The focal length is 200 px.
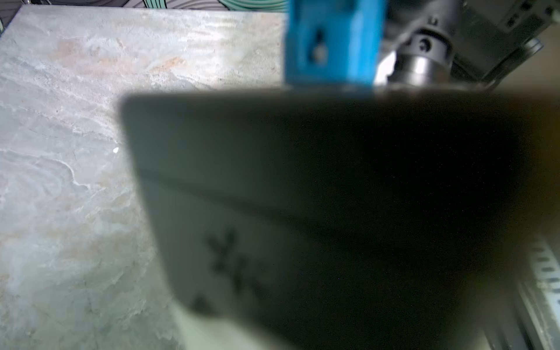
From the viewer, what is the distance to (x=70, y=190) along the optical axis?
257mm

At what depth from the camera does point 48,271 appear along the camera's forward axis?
22.1 cm

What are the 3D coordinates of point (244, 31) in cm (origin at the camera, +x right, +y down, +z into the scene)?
(-6.2, -27.9, 39.3)

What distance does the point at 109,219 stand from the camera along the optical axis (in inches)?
9.66

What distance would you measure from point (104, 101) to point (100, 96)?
0.50 inches

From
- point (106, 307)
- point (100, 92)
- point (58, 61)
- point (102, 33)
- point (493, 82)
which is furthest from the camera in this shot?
point (102, 33)

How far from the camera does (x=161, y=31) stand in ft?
1.245

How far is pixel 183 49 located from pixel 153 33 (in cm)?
7.3

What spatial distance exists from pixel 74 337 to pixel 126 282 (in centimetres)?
6.1

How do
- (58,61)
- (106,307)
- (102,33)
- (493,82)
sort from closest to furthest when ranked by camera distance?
(106,307), (493,82), (58,61), (102,33)

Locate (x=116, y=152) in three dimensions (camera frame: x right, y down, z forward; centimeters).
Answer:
(-22.7, -3.7, 28.0)

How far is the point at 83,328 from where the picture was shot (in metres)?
0.204

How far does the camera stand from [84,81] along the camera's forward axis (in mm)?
324

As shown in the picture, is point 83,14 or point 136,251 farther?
point 83,14

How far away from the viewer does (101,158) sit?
27.5 cm

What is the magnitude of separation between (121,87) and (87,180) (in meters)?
0.157

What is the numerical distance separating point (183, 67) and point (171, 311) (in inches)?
13.83

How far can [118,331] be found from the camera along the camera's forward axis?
0.204 m

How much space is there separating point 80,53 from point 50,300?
1.219 feet

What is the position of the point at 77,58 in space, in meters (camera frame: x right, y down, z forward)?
(-0.347, -0.199, 0.342)

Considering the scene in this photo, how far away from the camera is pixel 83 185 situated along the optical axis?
10.23 inches

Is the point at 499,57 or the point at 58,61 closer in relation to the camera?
the point at 499,57

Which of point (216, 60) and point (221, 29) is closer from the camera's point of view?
point (216, 60)
